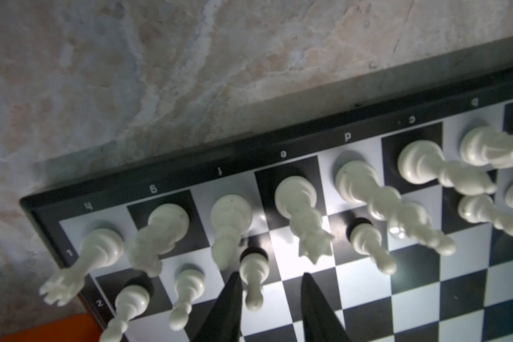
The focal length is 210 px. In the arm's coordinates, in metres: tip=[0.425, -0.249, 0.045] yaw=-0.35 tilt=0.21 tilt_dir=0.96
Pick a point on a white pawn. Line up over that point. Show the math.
White pawn: pixel (253, 270)
Spot straight below the gripper: (267, 260)
Offset right in the image ≈ -0.007 m
Offset up in the image ≈ -0.001 m
Image right, in the arm's axes = (cos(yaw), sin(yaw)) = (cos(-0.35), sin(-0.35)) = (0.939, -0.343)
Image up, in the arm's axes = (-sin(yaw), cos(yaw)) = (0.343, 0.939)
Move = offset right · image right + offset up · image up = -0.007 · (0.939, -0.343) + (-0.001) · (0.343, 0.939) = (-0.007, 0.001) m
Target = tip + move = (0.425, -0.249) + (-0.007, 0.001) = (0.418, -0.248) m
Length of the move = √((-0.007)² + 0.001²) = 0.007 m
Already lined up (within 0.02 m)? 0.007 < 0.02, so yes
